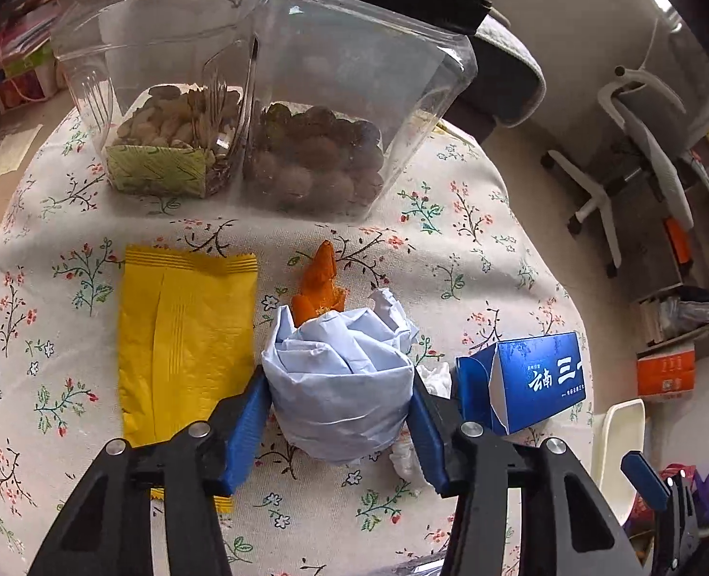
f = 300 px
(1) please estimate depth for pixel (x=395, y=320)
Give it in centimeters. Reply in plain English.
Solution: In this image, the depth of pixel (x=395, y=320) is roughly 11.7 centimeters.
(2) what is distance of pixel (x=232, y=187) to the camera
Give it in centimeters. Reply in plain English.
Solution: The distance from the camera to pixel (x=232, y=187) is 17.1 centimeters.
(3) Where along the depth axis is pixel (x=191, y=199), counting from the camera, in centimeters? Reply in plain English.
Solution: The distance from the camera to pixel (x=191, y=199) is 15.8 centimeters.
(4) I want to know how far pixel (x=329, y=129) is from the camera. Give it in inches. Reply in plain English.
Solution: Looking through the camera, pixel (x=329, y=129) is about 5.0 inches away.
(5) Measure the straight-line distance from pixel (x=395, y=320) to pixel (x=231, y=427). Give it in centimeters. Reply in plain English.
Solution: Measured point to point, pixel (x=395, y=320) and pixel (x=231, y=427) are 7.3 centimeters apart.
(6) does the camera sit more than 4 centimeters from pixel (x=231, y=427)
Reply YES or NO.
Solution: YES
